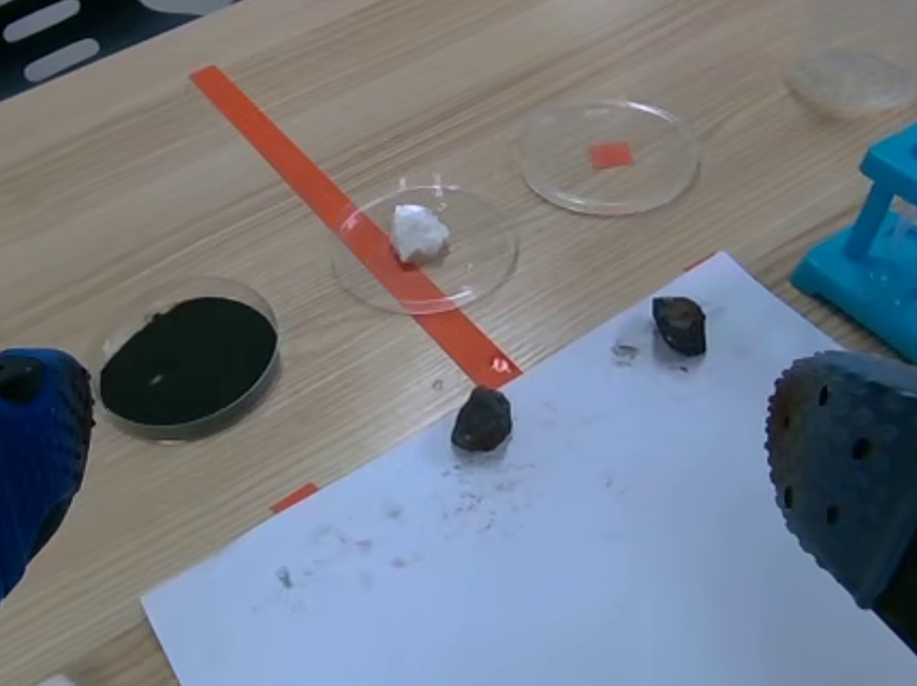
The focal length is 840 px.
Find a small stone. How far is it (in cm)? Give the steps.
Position in the image: (484, 426)
Edge pixels: (474, 451), (495, 390)
Apparent size = √((495 - 474)² + (451 - 390)²) = 65 px
Physical size ≈ 2.6 cm
Distance from the camera = focal length · physical size / apparent size = 840 · 2.6 / 65 = 33.6 cm
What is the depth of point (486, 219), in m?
0.43
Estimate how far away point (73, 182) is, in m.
0.49
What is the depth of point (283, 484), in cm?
34.7
